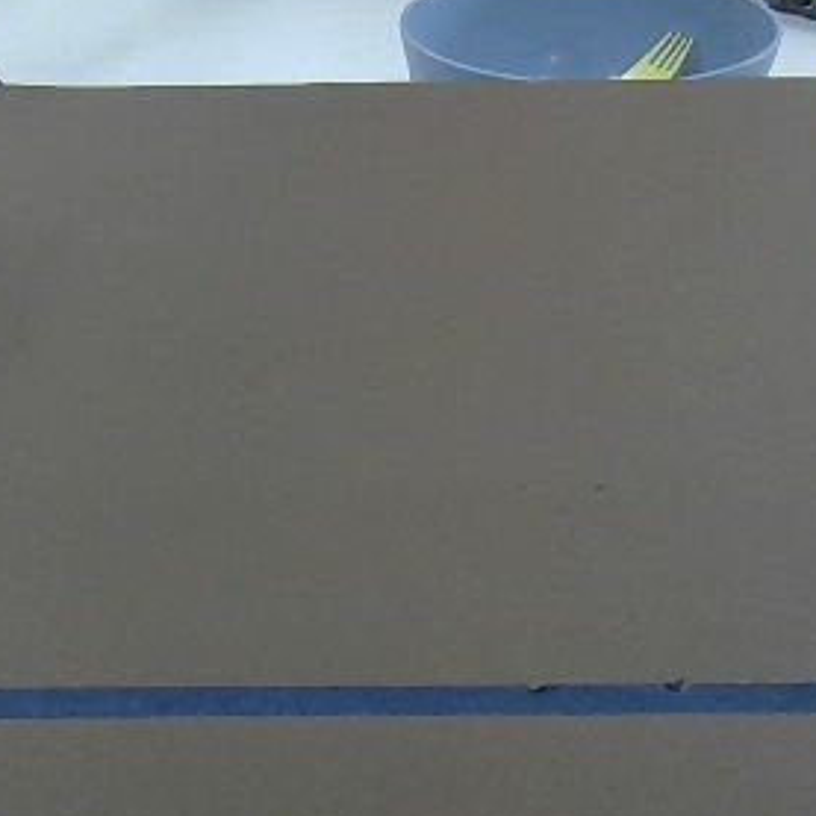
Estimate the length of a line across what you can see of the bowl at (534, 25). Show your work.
Real size ≈ 19.5 cm
Edge pixels: (401, 25), (776, 21)
Size in the image = √((776 − 401)² + (25 − 21)²) = 375 px
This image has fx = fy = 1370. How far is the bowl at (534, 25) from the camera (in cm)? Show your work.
Distance = focal length × real size ÷ size in the image = 1370 × 19.5 ÷ 375 = 71.2 cm
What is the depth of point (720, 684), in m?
0.315
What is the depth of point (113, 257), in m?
0.492
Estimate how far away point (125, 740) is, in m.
0.305
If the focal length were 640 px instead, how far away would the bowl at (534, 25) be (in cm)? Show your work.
Distance = focal length × real size ÷ size in the image = 640 × 19.5 ÷ 375 = 33.3 cm
